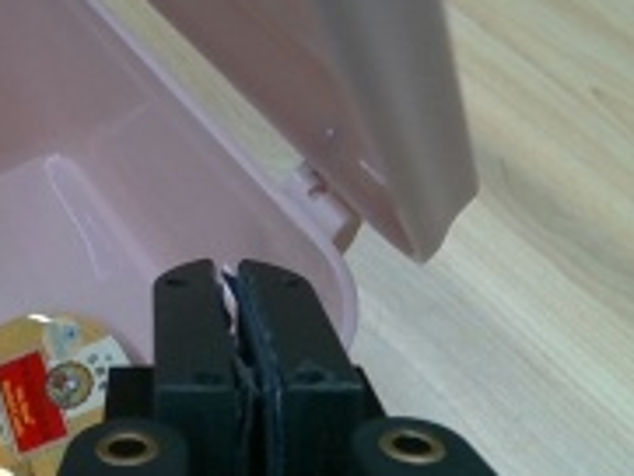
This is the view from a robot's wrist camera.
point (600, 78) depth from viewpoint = 0.386 meters.
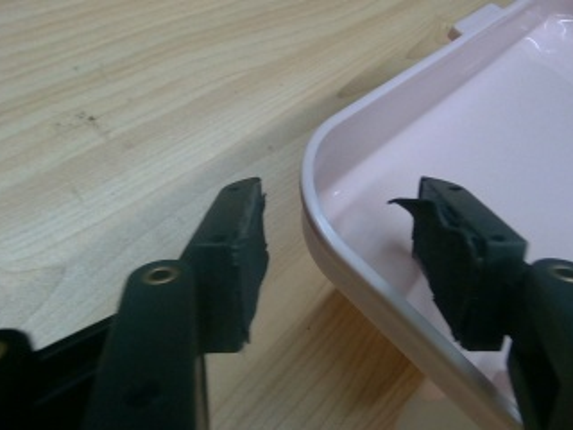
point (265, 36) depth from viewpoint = 0.240 meters.
